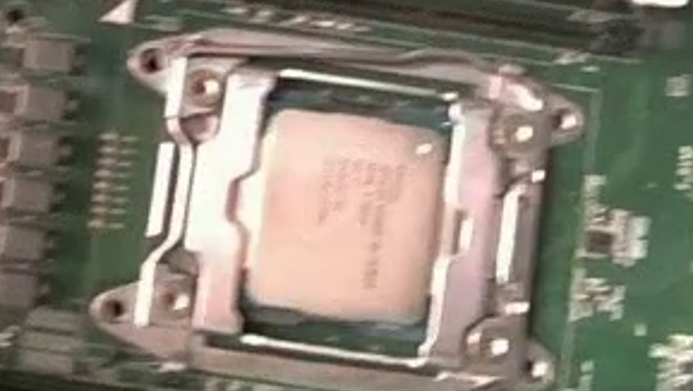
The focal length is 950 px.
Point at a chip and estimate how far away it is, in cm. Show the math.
Position in the image: (344, 195)
Edge pixels: (328, 318), (350, 116)
Size in pixels = √((350 − 328)² + (318 − 116)²) = 203 px
True size ≈ 4.5 cm
Distance from the camera = focal length × true size / size in pixels = 950 × 4.5 / 203 = 21.1 cm
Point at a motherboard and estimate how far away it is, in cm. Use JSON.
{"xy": [161, 121], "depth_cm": 21.8}
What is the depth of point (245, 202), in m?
0.211
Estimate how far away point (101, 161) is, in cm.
21.7
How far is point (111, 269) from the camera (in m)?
0.216
